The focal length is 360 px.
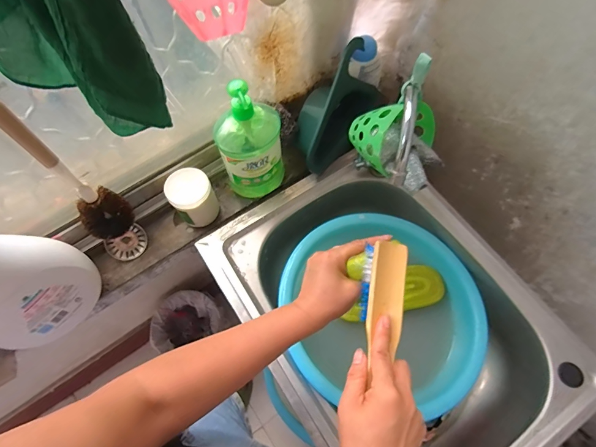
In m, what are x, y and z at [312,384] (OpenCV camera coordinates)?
(0.023, 0.262, 0.580)

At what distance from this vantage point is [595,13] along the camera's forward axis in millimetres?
476

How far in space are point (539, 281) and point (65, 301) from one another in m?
0.965

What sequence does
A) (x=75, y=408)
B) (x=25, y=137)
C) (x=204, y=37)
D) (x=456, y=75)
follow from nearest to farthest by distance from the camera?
(x=75, y=408), (x=204, y=37), (x=25, y=137), (x=456, y=75)

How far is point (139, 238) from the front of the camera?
2.272 ft

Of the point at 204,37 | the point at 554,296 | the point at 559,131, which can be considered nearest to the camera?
the point at 204,37

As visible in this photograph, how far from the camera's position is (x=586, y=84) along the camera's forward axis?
1.737ft

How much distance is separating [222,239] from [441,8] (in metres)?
0.579

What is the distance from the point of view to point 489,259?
0.668 metres

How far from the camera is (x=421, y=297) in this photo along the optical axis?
0.705 m

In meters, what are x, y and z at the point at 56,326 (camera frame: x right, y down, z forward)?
(-0.410, 0.175, 0.586)

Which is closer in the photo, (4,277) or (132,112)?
(132,112)

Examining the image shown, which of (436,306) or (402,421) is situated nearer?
(402,421)

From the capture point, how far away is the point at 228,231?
0.686m

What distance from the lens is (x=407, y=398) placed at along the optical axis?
0.338 meters

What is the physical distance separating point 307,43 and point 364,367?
0.550 meters

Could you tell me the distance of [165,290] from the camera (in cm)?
110.8

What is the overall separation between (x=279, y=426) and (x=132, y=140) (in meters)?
0.982

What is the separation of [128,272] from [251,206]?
27.4 cm

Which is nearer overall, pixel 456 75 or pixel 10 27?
pixel 10 27

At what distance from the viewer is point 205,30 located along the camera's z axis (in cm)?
37.5

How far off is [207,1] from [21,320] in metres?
0.519

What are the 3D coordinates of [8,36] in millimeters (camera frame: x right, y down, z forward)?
(-287, -185, 342)
